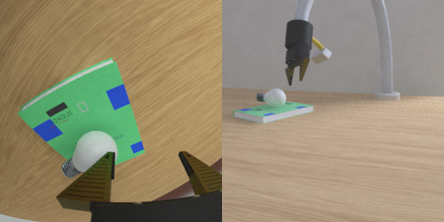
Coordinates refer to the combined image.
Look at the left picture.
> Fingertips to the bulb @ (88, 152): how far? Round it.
0.06 metres.
